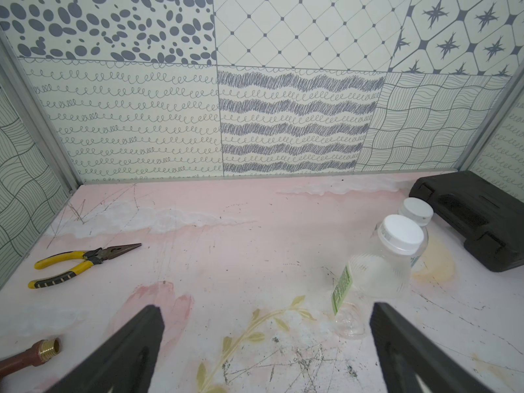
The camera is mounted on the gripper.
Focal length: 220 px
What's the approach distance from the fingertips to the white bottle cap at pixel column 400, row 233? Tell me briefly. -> Roughly 4.7 inches.
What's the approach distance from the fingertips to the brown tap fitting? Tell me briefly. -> Roughly 3.7 inches.
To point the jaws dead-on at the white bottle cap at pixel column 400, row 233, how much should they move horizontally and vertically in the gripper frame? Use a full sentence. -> It's 5.4 inches right and 2.0 inches down in the gripper's frame.
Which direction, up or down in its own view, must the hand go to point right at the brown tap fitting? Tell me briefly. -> Down, in the camera frame.
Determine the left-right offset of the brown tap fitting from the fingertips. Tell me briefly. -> My estimate is 11.9 inches left.
